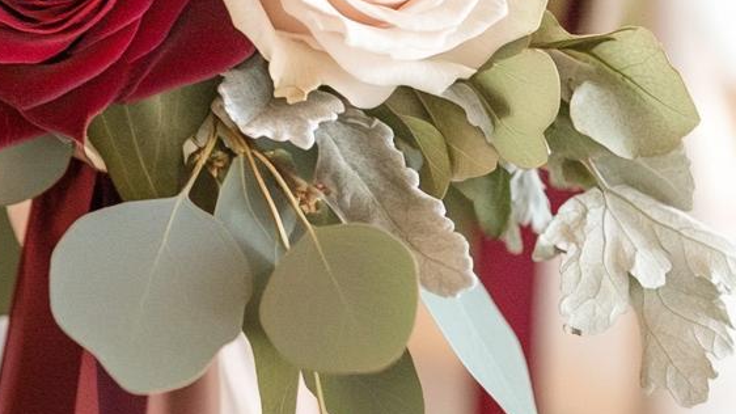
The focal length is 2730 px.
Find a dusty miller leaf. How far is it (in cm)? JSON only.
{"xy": [390, 198], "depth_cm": 64.4}
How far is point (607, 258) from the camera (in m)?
0.65
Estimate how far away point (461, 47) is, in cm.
64.0
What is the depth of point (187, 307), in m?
0.64
